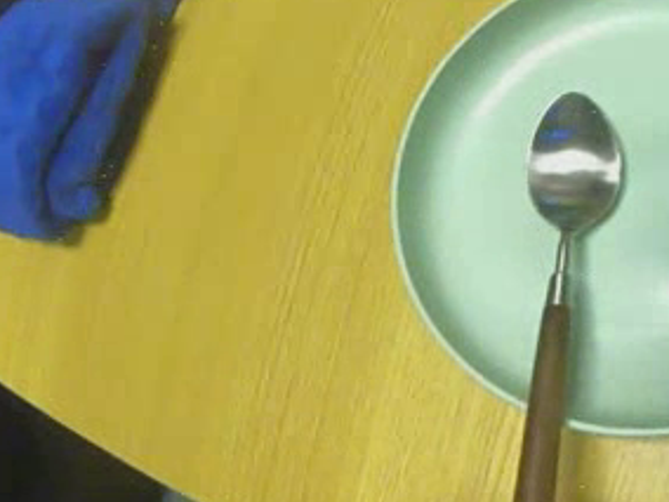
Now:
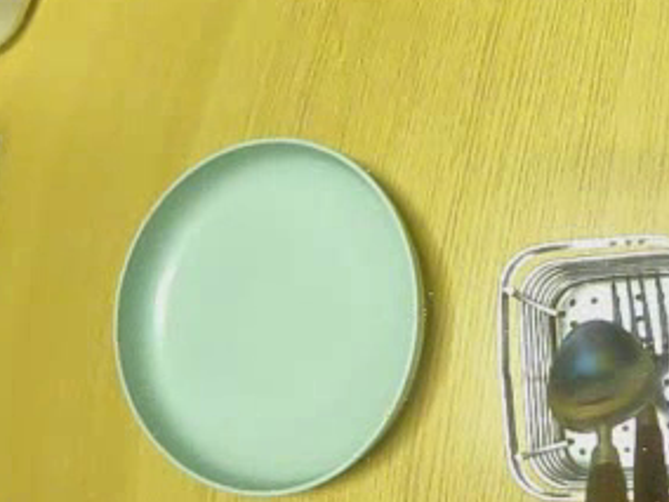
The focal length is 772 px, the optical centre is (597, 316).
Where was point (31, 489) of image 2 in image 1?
[186, 415]
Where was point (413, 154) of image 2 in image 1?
out of view
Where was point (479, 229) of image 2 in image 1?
out of view
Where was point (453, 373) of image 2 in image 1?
out of view
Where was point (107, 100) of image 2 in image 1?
out of view
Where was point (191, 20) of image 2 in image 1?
out of view
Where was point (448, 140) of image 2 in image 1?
out of view
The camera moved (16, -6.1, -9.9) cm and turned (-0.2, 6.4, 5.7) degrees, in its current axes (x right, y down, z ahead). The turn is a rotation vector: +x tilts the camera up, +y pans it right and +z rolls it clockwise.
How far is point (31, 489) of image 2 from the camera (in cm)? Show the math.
Match in image 1: (186, 415)
Lens distortion: too large to triangulate
Depth by eye ≈ 43.0 cm
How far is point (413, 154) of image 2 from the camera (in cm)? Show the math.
Match in image 1: out of view, so can't triangulate
Depth by eye ≈ 40.4 cm
